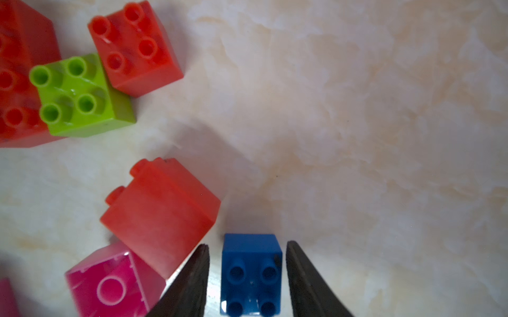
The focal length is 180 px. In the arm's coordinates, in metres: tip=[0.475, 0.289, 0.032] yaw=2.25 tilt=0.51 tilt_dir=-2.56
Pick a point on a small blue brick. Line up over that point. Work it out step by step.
Small blue brick: pixel (251, 272)
Where the gripper would land: (248, 253)
Error right in the image ≈ 0.001 m
Error up in the image ≈ -0.006 m
Image right, in the arm's axes = (cos(yaw), sin(yaw)) = (cos(2.25), sin(2.25)) = (-0.628, 0.778)
Image up, in the arm's axes = (-sin(yaw), cos(yaw)) = (-0.778, -0.628)
Move = error right × image right + error up × image up = 0.001 × (-0.628, 0.778) + (-0.006) × (-0.778, -0.628) = (0.004, 0.005) m
Target = tip + move = (0.475, 0.289) + (0.004, 0.005) = (0.479, 0.294) m
Distance to move = √(0.004² + 0.005²) = 0.006 m
Lined up already (within 0.02 m)? 0.006 < 0.02, so yes
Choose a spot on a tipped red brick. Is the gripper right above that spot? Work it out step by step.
Tipped red brick: pixel (162, 214)
Where the gripper would land: (248, 253)
Error right in the image ≈ -0.040 m
Error up in the image ≈ 0.023 m
Image right, in the arm's axes = (cos(yaw), sin(yaw)) = (cos(2.25), sin(2.25)) = (-0.628, 0.778)
Image up, in the arm's axes = (-sin(yaw), cos(yaw)) = (-0.778, -0.628)
Move = error right × image right + error up × image up = -0.040 × (-0.628, 0.778) + 0.023 × (-0.778, -0.628) = (0.007, -0.046) m
Target = tip + move = (0.475, 0.289) + (0.007, -0.046) = (0.482, 0.243) m
Distance to move = √(0.007² + (-0.046)²) = 0.047 m
Lined up (within 0.02 m)? 0.047 ≥ 0.02, so no
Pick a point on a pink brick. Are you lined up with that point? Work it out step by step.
Pink brick: pixel (110, 285)
Where the gripper would land: (248, 253)
Error right in the image ≈ -0.071 m
Error up in the image ≈ -0.013 m
Image right, in the arm's axes = (cos(yaw), sin(yaw)) = (cos(2.25), sin(2.25)) = (-0.628, 0.778)
Image up, in the arm's axes = (-sin(yaw), cos(yaw)) = (-0.778, -0.628)
Move = error right × image right + error up × image up = -0.071 × (-0.628, 0.778) + (-0.013) × (-0.778, -0.628) = (0.055, -0.047) m
Target = tip + move = (0.475, 0.289) + (0.055, -0.047) = (0.530, 0.242) m
Distance to move = √(0.055² + (-0.047)²) = 0.072 m
Lined up (within 0.02 m)? 0.072 ≥ 0.02, so no
